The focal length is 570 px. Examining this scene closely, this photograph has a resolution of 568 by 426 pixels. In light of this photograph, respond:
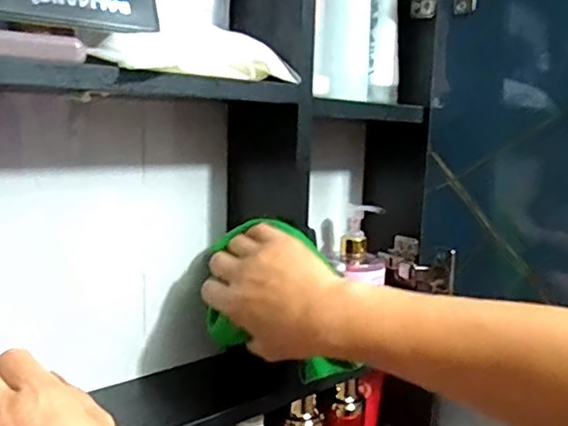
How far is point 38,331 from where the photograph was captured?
456 mm

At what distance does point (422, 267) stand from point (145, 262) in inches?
10.59

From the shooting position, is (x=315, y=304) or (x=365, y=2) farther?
(x=365, y=2)

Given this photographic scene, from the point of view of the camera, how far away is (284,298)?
41.0 centimetres

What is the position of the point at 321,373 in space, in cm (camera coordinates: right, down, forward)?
(3.1, 13.4, 47.4)

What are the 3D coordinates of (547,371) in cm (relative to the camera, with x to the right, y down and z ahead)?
(14.6, 8.8, 30.8)

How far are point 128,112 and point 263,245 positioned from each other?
0.486 ft

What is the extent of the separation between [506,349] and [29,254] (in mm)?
345

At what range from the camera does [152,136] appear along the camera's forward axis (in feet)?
1.576

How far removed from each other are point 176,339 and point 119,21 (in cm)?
27.7

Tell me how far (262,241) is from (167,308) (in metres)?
0.122

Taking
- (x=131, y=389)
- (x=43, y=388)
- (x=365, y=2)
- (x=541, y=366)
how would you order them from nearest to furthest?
(x=541, y=366) → (x=43, y=388) → (x=131, y=389) → (x=365, y=2)

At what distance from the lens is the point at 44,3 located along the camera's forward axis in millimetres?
378

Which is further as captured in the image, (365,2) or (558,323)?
(365,2)

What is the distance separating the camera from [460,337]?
343 millimetres

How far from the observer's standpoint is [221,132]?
0.524 metres

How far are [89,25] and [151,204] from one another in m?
0.159

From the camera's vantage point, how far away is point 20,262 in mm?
440

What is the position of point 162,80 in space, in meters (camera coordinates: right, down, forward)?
(-0.079, -0.086, 0.379)

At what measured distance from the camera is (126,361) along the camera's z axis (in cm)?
49.7

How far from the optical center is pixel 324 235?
63.5cm

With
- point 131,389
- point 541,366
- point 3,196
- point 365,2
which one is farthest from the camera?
point 365,2
